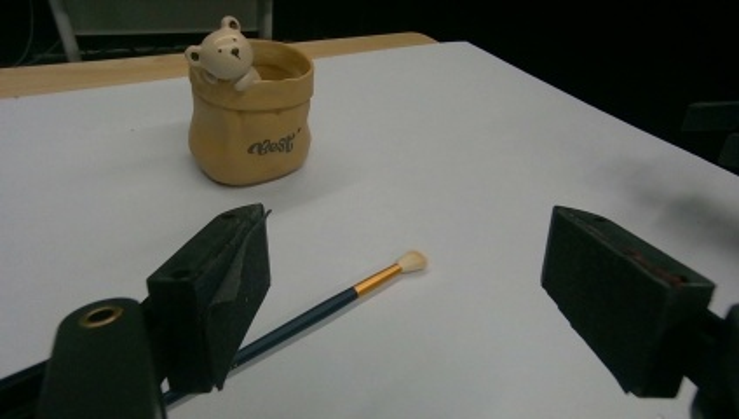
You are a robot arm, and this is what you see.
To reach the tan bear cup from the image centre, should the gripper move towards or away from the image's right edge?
away from
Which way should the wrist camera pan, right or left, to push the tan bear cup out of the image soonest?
right
